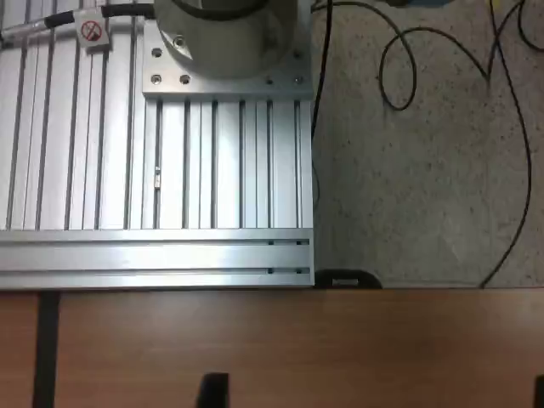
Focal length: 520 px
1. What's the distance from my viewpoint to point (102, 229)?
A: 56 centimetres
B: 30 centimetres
A
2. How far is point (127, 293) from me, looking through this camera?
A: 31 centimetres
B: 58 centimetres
B
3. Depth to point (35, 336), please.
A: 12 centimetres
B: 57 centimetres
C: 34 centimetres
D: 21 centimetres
B
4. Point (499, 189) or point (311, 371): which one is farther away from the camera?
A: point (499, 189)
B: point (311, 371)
A
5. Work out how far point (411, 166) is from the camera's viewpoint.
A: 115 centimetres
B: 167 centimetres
B
